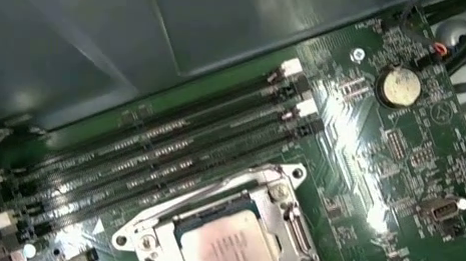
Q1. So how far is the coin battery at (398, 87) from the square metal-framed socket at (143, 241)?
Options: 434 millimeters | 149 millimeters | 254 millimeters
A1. 149 millimeters

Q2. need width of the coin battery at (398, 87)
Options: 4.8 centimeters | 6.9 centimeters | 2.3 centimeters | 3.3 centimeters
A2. 2.3 centimeters

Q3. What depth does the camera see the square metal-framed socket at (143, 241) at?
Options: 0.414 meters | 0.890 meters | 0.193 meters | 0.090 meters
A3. 0.193 meters

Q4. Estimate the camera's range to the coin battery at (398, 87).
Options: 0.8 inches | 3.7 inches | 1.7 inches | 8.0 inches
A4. 8.0 inches

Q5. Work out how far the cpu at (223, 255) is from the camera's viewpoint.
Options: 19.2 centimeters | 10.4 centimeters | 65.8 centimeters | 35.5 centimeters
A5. 19.2 centimeters

